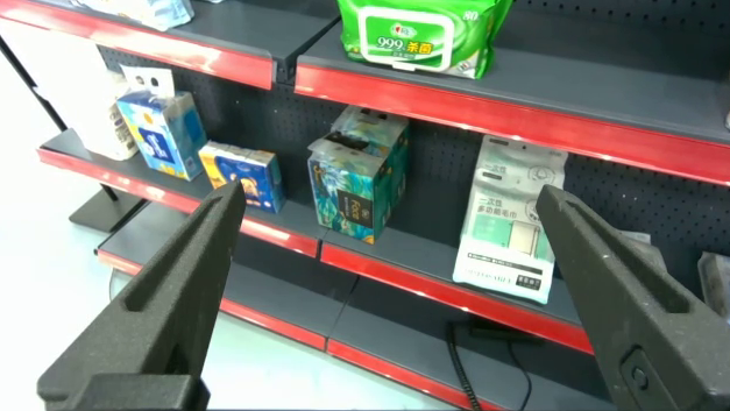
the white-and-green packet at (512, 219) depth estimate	70.1 centimetres.
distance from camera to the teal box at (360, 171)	64.7 centimetres.
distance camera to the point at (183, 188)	84.8 centimetres.
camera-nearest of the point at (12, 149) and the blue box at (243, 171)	The blue box at (243, 171).
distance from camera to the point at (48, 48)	78.6 centimetres.
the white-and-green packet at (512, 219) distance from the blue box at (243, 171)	51.7 centimetres.
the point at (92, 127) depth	87.2 centimetres.
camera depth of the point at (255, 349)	102.6 centimetres.
